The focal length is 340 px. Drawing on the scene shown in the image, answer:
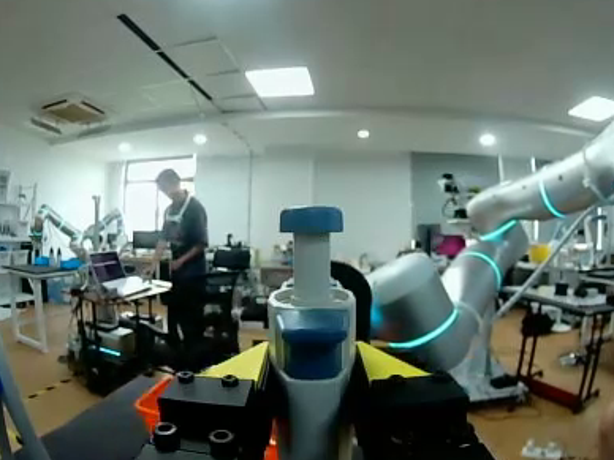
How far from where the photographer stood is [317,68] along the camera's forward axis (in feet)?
9.32

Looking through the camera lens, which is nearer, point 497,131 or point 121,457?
point 121,457

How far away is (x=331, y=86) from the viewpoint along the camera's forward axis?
10.601ft

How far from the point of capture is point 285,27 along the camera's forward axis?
2173mm

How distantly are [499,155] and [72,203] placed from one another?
24.388 ft

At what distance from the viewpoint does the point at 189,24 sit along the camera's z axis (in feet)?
6.58

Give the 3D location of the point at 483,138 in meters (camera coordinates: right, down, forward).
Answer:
(2.592, -1.335, 4.327)

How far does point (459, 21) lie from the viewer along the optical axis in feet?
6.26

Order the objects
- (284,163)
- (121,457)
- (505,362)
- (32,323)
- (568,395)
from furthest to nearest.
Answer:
(284,163) > (32,323) > (505,362) > (568,395) > (121,457)

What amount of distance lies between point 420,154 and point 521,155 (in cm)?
194.0

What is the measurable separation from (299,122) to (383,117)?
1047 mm

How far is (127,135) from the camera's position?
4092 millimetres

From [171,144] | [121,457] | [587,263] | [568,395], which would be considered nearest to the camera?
[121,457]

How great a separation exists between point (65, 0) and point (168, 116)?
255.1cm

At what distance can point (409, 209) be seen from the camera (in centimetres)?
532.4

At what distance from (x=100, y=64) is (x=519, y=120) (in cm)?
481.5

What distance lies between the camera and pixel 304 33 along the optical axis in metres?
2.26

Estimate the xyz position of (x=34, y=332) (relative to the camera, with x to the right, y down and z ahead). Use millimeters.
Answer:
(-2898, 1119, 2571)

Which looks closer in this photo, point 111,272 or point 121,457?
point 121,457

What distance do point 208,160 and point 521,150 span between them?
5414 mm

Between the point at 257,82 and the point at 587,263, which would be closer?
the point at 257,82

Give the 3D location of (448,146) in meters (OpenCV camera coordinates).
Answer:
(2.261, -1.329, 4.919)

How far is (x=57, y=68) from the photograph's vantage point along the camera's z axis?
2.19 metres
